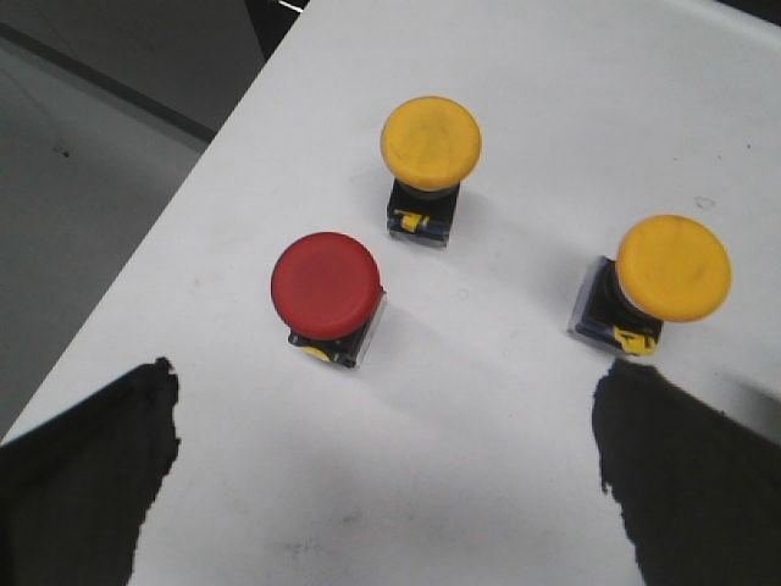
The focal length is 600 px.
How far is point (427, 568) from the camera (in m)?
0.25
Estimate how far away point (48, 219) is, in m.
1.10
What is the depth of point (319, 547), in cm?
24.9
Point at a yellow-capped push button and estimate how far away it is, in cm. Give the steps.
Pixel: (674, 271)
Edges: (615, 267), (730, 267)
Size in the image = 730 - 615 = 115 px
Real size ≈ 3.8 cm
Depth = focal length × real size / size in the image = 600 × 3.8 / 115 = 19.8 cm
